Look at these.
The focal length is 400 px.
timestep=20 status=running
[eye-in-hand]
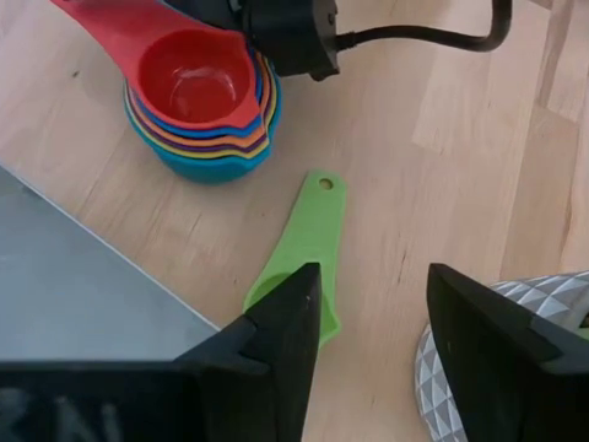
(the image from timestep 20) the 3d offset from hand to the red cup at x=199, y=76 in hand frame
Left 8.8 centimeters, then up 5.3 centimeters, then forward 13.5 centimeters
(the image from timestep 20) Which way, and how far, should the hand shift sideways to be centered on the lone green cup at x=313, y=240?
Left 2.7 centimeters
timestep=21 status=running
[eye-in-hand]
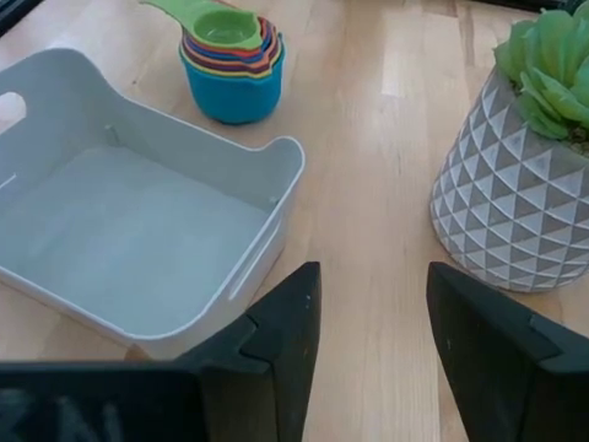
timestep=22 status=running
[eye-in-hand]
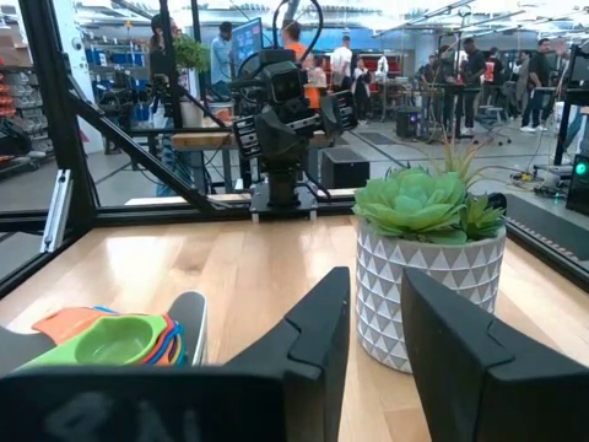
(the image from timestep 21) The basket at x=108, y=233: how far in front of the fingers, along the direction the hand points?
15.2 centimeters
